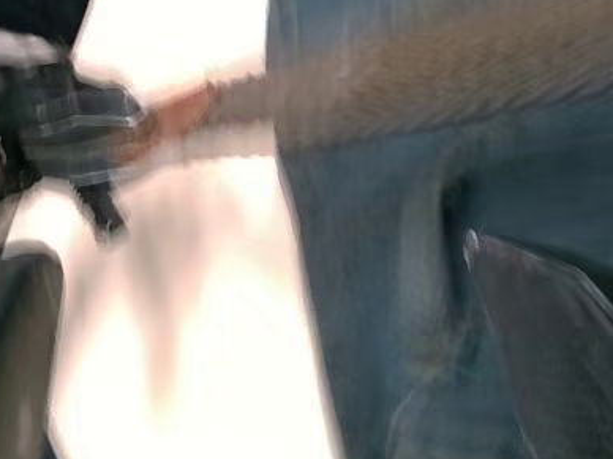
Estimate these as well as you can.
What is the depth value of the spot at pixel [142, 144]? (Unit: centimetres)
22.3 centimetres
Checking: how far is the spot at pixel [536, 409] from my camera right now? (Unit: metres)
0.089 metres
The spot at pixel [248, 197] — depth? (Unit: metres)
0.271 metres
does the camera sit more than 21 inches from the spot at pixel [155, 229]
No
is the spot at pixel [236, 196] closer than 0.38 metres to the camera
Yes
